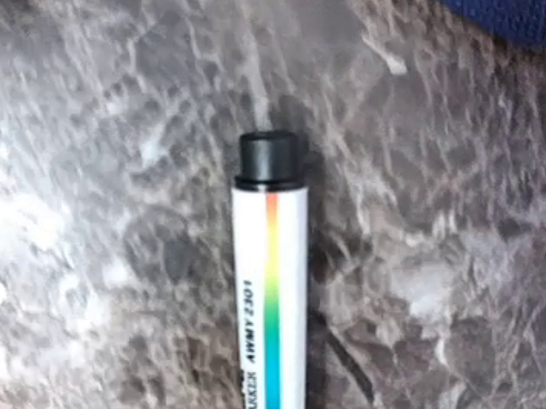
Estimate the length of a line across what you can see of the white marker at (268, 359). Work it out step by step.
Physical span: about 1.0 cm
Edges: (240, 359), (305, 359)
Apparent span = 305 - 240 = 65 px
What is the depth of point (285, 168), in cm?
7.4
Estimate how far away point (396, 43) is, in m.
0.077
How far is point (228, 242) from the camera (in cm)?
8.3
